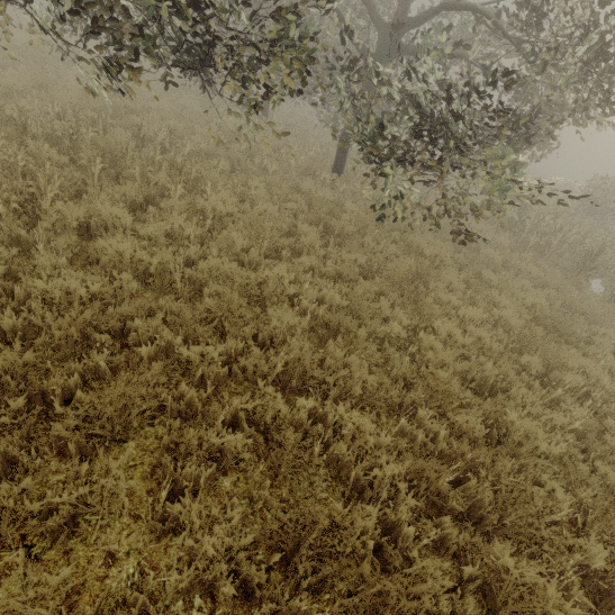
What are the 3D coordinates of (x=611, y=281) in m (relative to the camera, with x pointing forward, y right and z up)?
(12.06, 10.41, 0.87)

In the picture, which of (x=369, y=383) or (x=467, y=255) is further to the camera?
(x=467, y=255)

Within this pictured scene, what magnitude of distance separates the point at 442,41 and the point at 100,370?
698 centimetres

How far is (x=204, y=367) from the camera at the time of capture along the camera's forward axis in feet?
13.2

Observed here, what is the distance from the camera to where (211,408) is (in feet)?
11.1

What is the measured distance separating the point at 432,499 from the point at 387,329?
104 inches

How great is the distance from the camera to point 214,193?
23.6 feet

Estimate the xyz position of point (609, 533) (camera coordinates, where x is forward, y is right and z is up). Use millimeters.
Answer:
(3492, 3065, -2291)

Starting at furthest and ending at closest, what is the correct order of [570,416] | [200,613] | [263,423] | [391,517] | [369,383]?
[570,416] > [369,383] > [263,423] > [391,517] > [200,613]

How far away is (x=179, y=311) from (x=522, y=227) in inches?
533

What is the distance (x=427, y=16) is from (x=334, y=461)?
35.6ft

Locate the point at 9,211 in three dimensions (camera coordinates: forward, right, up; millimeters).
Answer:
(4941, -3955, 1262)

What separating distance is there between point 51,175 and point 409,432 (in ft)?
20.6

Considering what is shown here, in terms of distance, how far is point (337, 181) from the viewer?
11.0 m

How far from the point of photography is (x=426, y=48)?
5860 mm

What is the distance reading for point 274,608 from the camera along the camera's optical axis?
2411mm

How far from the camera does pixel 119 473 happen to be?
2457 mm

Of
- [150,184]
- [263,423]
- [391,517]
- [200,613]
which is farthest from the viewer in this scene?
[150,184]

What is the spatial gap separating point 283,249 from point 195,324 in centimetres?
358

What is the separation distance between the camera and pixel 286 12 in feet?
16.4

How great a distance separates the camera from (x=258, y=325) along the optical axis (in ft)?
15.7

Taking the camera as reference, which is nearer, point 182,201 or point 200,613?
point 200,613

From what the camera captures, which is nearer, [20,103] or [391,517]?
[391,517]
